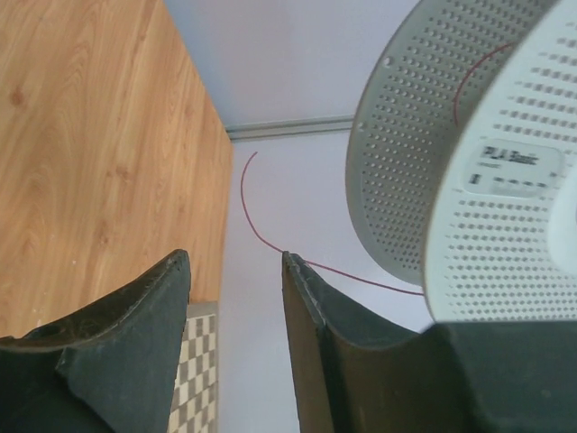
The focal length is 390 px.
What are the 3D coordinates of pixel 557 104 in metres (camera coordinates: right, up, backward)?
(0.087, 0.037, -0.133)

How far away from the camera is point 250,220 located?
884 mm

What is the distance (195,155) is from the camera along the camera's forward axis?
709 millimetres

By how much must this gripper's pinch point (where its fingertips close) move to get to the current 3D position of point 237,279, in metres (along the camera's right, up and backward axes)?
(-0.091, -0.118, -0.682)

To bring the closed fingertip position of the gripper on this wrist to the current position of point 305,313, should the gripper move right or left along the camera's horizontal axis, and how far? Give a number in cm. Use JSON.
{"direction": "right", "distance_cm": 2.4}

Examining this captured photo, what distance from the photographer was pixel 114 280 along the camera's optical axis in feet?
1.437

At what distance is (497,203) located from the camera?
14.7cm

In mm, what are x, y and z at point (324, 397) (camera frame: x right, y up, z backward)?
(6, -31, -67)

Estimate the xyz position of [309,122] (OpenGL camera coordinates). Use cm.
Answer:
(4.9, 22.8, -94.2)

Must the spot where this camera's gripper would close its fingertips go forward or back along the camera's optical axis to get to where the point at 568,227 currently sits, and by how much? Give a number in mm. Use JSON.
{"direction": "forward", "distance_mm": 20}

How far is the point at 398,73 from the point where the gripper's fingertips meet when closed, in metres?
0.112

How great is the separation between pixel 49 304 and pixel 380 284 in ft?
2.002

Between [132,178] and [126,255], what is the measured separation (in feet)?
0.332

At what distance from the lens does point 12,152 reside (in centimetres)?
29.9

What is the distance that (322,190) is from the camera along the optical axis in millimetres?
891

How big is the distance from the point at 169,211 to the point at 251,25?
0.368 metres

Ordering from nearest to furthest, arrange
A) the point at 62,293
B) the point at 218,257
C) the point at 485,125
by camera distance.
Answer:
the point at 485,125, the point at 62,293, the point at 218,257

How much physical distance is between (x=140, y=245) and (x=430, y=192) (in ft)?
1.306

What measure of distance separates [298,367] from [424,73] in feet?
0.476

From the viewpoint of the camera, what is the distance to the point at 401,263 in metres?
0.232

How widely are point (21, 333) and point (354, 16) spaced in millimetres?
679

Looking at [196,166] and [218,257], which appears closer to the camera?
[196,166]

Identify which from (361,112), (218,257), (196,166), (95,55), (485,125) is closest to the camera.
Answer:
(485,125)

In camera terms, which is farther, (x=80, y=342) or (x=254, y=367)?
(x=254, y=367)

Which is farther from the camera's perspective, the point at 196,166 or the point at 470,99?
the point at 196,166

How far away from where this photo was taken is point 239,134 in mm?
965

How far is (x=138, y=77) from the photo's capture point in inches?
20.14
